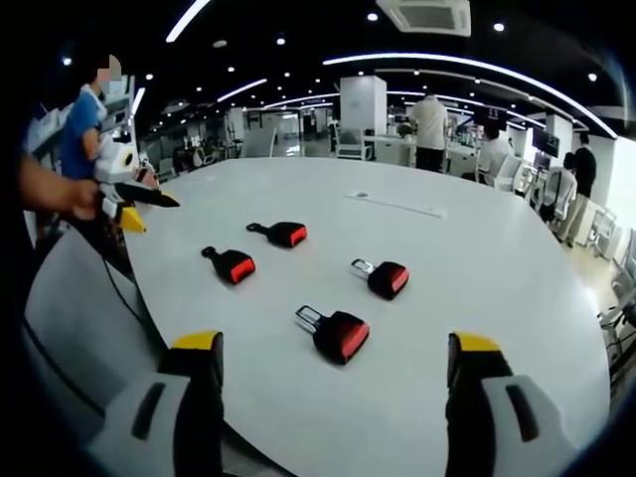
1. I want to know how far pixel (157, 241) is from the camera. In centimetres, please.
~43.6 cm
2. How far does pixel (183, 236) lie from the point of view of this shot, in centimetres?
~45.4 cm
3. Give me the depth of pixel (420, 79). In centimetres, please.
~405.3 cm
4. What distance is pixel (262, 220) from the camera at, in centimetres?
~50.0 cm
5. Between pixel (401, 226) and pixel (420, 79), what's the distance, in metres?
~6.320 m
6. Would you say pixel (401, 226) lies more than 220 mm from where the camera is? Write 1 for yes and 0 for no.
1
